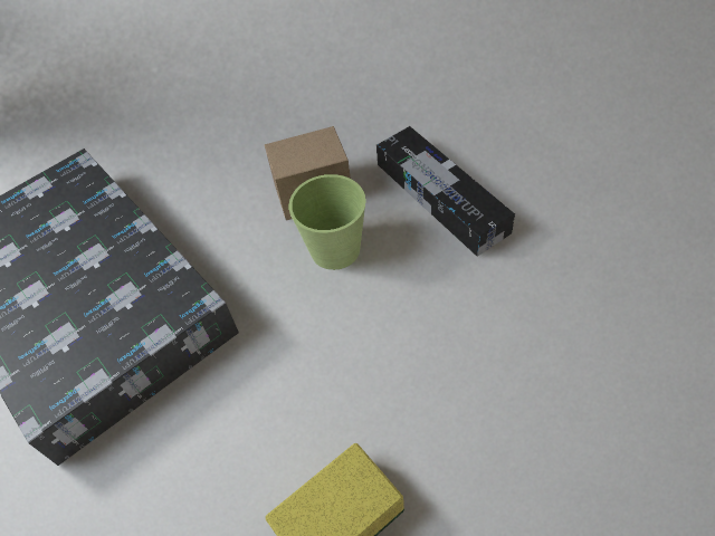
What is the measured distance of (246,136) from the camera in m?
0.814

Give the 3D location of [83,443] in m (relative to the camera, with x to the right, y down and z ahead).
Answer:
(-0.245, 0.157, 0.585)

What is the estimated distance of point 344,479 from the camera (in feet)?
1.702

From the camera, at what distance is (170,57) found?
92.3 centimetres

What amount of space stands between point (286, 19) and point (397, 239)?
1.456ft

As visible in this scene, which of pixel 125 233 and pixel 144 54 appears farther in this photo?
pixel 144 54

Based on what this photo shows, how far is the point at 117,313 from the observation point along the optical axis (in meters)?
0.604

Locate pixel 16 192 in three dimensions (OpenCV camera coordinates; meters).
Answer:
(-0.369, -0.082, 0.707)

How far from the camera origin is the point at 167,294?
0.612 m

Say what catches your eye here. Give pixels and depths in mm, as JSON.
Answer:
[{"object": "sponge", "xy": [340, 500], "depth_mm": 509}, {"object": "box", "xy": [445, 190], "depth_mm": 691}]

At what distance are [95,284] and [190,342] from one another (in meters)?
0.113

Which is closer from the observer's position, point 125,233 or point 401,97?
point 125,233

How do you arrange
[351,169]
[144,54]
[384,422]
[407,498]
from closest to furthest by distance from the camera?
[407,498], [384,422], [351,169], [144,54]

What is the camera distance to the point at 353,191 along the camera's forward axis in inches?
25.84

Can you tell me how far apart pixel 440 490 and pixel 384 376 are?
114 millimetres

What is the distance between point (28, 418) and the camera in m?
0.548

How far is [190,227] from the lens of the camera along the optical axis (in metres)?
0.733

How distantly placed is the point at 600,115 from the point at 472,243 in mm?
263
